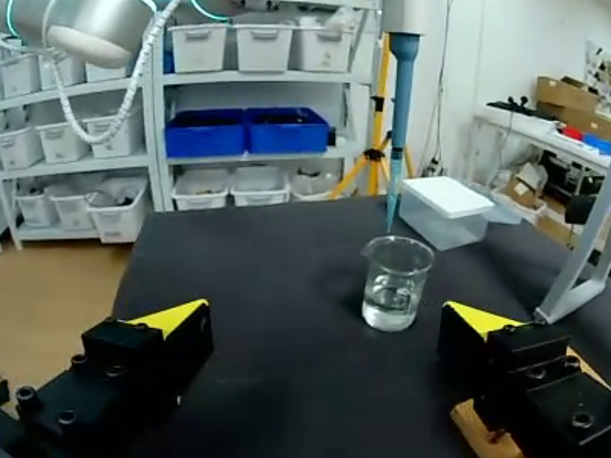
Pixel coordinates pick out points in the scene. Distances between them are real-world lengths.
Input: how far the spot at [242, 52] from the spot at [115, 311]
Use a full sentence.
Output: distance from the spot at [242, 52] to the spot at [115, 311] is roughly 54.0 in
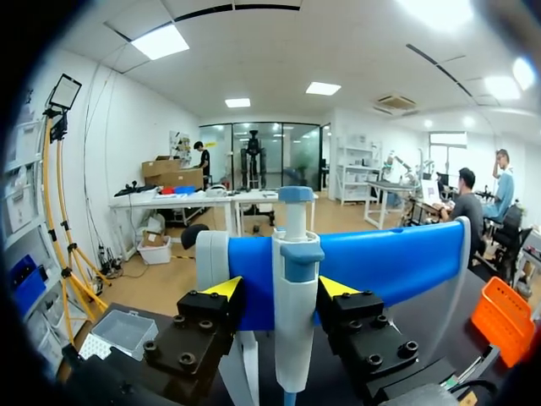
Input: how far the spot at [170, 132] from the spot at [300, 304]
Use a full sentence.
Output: distance from the spot at [170, 132] to the spot at [300, 304] is roughly 171.5 in
